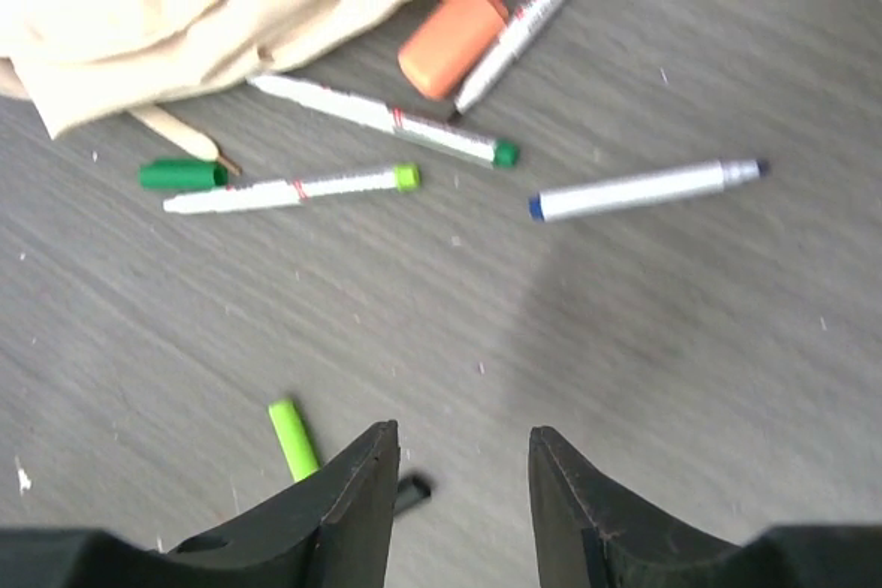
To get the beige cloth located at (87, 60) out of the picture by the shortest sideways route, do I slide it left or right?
left
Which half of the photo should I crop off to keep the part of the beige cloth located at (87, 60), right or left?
right
